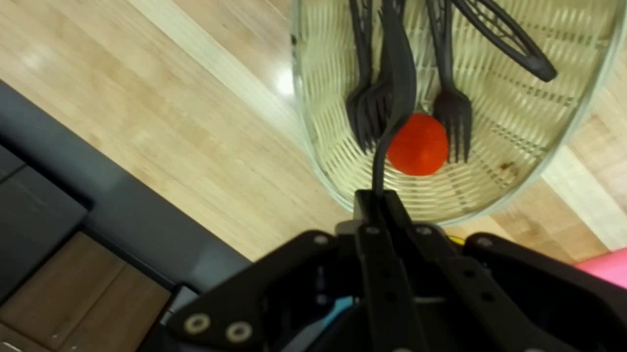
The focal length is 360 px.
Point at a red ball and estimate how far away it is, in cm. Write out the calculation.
Location: (418, 146)
Endpoints: (401, 172), (440, 123)
Size in the image = √((440 - 401)² + (172 - 123)²) = 63 px
Real size ≈ 4.3 cm
Distance = focal length × real size / size in the image = 360 × 4.3 / 63 = 24.6 cm
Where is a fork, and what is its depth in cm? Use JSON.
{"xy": [453, 117], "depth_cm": 25.3}
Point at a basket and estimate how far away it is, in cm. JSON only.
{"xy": [515, 122], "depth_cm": 23.1}
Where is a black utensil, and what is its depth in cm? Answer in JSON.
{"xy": [403, 73], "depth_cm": 14.9}
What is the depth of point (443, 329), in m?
0.09
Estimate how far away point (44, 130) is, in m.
1.85
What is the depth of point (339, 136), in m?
0.27
